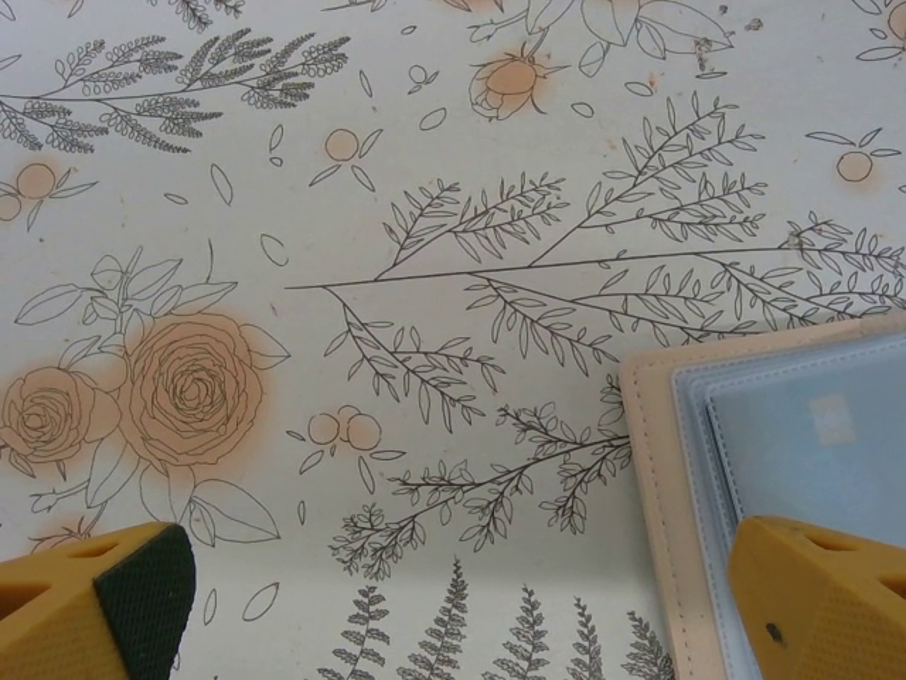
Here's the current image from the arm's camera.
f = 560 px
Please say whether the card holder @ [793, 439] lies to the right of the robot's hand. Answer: Yes
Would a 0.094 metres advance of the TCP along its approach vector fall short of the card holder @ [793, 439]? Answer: No
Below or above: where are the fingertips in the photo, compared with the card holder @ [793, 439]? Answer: Below
